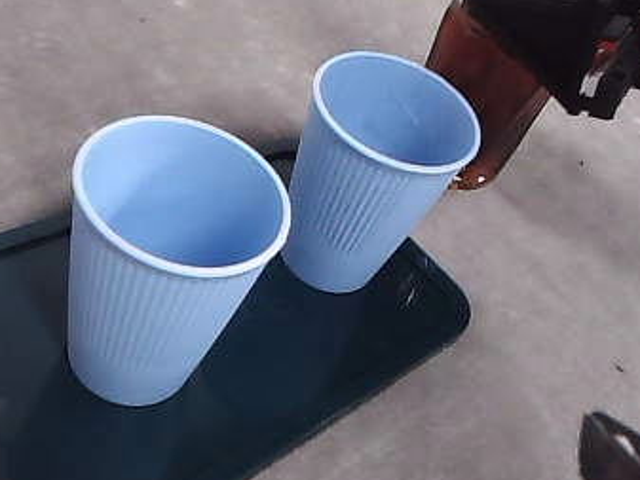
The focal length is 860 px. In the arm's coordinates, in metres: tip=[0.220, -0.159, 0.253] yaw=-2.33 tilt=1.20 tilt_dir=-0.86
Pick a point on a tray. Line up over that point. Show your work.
Tray: pixel (94, 473)
Spot straight below the gripper: below the picture
Error right in the picture: about -0.027 m
Error up in the picture: about 0.127 m
Picture right, in the arm's axes = (cos(yaw), sin(yaw)) = (cos(-2.33), sin(-2.33)) = (-0.688, -0.725)
Picture up, in the arm's axes = (-sin(yaw), cos(yaw)) = (0.725, -0.688)
Move = error right * picture right + error up * picture up = -0.027 * (-0.688, -0.725) + 0.127 * (0.725, -0.688) = (0.111, -0.068) m
Goal = tip + move = (0.220, -0.159) + (0.111, -0.068) = (0.331, -0.227) m
Length of the move = sqrt(0.111^2 + (-0.068)^2) = 0.130 m
Lined up already (within 0.02 m)? 0.130 >= 0.02, so no
